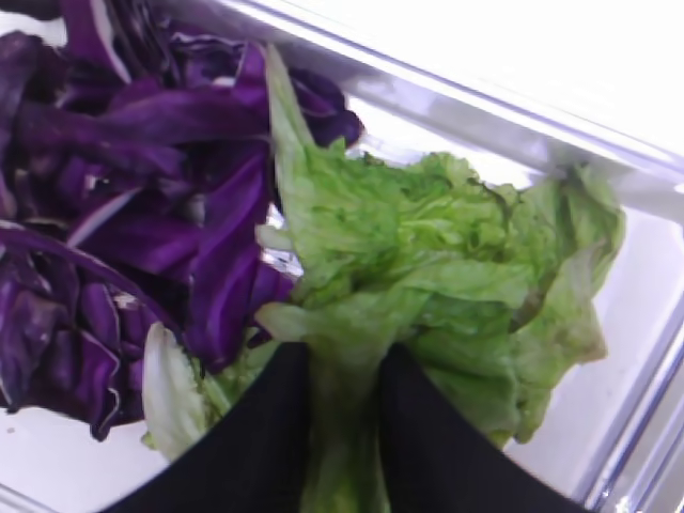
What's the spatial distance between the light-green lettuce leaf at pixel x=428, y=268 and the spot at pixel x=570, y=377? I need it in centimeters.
6.4 cm

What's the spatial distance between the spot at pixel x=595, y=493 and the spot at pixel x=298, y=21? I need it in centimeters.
16.2 cm

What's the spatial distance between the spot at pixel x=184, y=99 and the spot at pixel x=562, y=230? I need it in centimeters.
10.4 cm

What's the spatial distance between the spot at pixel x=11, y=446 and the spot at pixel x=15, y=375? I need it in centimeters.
5.3 cm

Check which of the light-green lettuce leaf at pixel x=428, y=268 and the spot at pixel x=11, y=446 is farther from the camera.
The spot at pixel x=11, y=446

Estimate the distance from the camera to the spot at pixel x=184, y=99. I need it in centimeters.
13.4 cm

